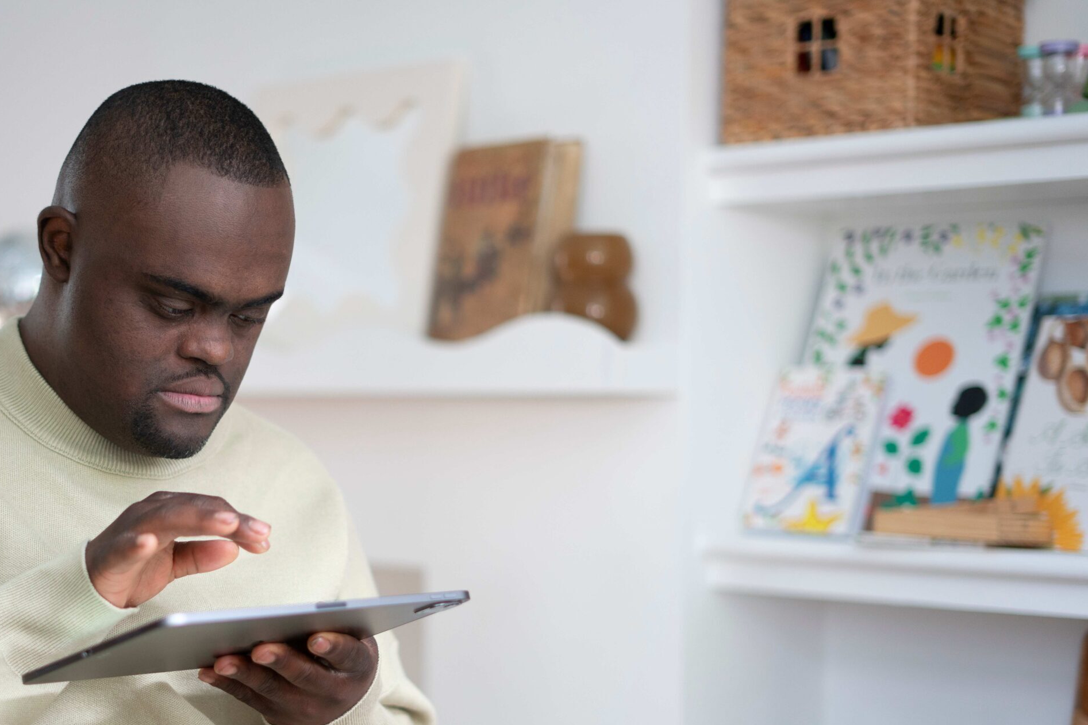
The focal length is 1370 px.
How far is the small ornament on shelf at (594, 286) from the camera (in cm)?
170.6
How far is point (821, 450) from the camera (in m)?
1.729
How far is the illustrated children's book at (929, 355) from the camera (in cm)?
170.6
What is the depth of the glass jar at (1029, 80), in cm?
153.2
